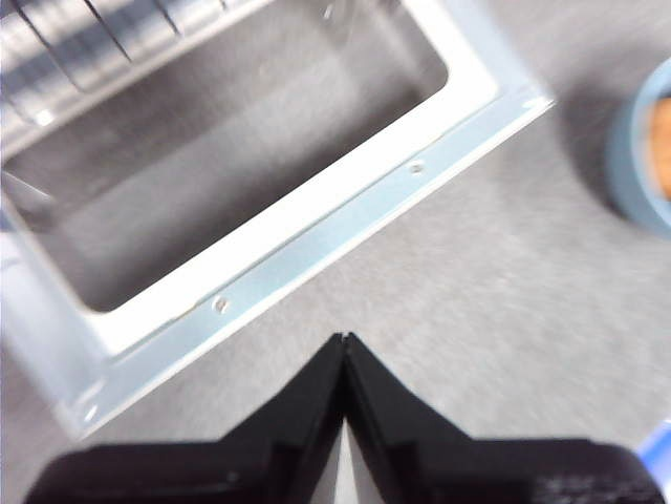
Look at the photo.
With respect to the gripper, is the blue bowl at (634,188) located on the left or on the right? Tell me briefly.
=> The answer is right.
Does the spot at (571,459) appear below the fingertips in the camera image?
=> Yes.
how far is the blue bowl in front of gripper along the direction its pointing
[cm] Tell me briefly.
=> Roughly 17.3 cm ahead of the tips.
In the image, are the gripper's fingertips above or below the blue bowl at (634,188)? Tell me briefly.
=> The gripper's fingertips appear below the blue bowl at (634,188) in the image.
